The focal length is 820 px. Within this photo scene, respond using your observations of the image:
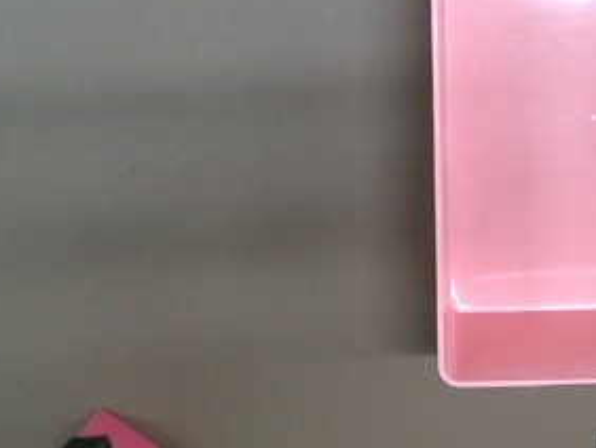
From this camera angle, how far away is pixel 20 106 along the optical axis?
2.106 ft

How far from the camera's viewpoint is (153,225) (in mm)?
655

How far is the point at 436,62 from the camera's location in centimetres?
49.4

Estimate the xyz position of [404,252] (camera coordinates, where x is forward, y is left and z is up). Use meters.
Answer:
(0.632, -0.083, -0.021)

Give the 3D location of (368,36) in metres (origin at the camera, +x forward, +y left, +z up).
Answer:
(0.586, -0.052, 0.137)

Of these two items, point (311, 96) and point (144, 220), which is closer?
point (311, 96)

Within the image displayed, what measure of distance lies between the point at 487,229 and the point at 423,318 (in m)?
0.088

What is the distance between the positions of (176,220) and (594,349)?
0.328m

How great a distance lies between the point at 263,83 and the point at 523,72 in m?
0.192

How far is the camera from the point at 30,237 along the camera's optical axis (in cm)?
67.4

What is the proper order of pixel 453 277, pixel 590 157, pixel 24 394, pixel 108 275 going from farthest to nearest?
pixel 24 394 > pixel 108 275 > pixel 453 277 > pixel 590 157

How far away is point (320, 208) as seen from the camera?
63.1 cm

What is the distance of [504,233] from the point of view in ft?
2.021

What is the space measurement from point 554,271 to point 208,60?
30.8 cm

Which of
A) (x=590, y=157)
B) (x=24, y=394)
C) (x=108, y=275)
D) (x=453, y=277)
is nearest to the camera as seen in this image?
(x=590, y=157)

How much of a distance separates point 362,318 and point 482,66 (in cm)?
21.8

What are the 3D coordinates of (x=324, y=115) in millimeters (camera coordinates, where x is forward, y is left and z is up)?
(609, -20, 82)

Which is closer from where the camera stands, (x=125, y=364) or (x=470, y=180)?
(x=470, y=180)

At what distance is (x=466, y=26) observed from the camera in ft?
1.875

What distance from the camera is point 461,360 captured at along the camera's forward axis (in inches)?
22.63

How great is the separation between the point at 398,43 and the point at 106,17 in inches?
8.45

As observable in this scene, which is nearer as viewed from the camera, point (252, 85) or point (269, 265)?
point (252, 85)

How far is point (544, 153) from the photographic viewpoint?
0.592 m
